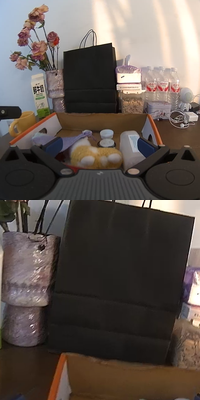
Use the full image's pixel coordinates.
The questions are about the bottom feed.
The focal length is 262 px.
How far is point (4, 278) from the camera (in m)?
0.492
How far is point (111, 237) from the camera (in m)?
0.492
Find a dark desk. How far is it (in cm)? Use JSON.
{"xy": [27, 374], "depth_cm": 44.9}
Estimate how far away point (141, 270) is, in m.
0.508
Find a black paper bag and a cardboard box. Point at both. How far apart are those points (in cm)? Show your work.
Black paper bag: at (118, 279), depth ≈ 51.4 cm
Cardboard box: at (146, 377), depth ≈ 40.3 cm
Offset across the image ≈ 18.0 cm
Depth offset = 51.4 - 40.3 = 11.1 cm
Total distance = sqrt(offset across the image^2 + depth offset^2) = sqrt(18.0^2 + 11.1^2) = 21.1 cm
